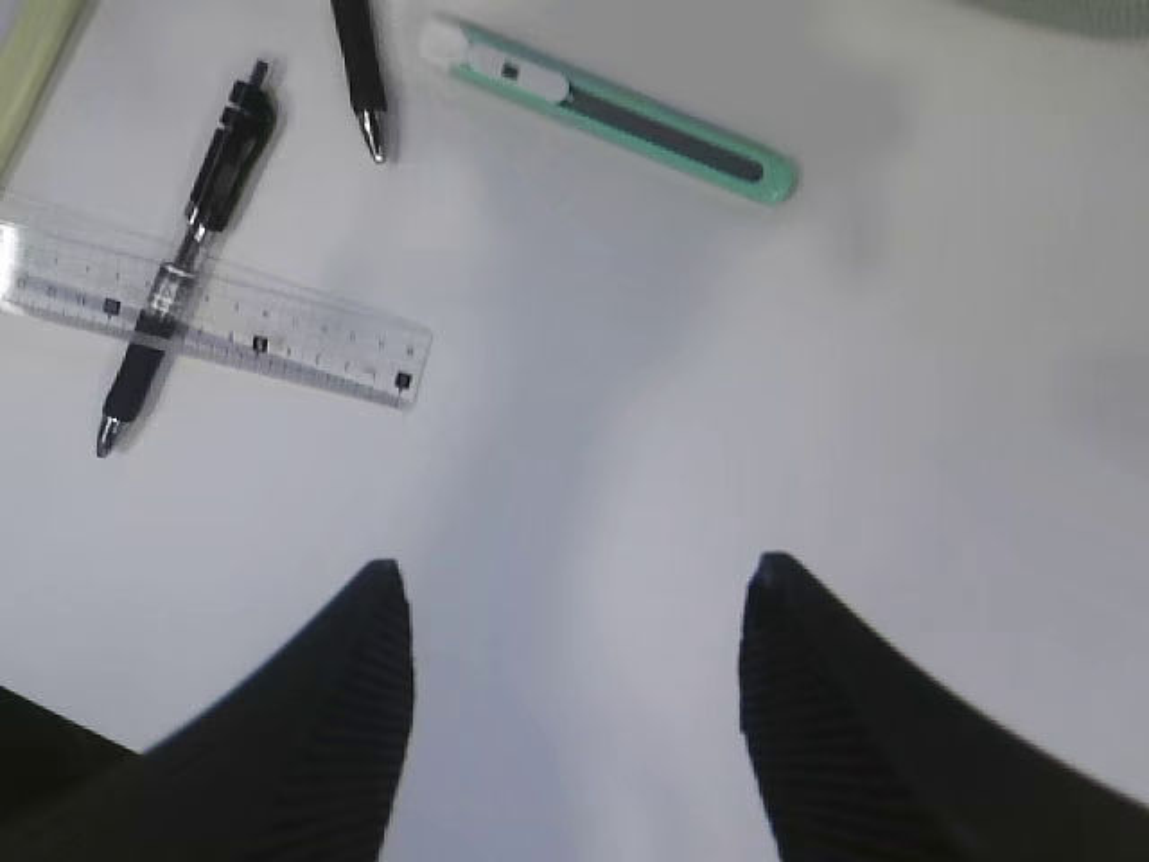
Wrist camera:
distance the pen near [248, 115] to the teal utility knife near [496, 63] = 84 mm.
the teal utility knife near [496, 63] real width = 17 mm.
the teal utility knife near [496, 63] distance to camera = 288 mm.
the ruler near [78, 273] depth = 313 mm.
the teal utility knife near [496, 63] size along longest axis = 132 mm.
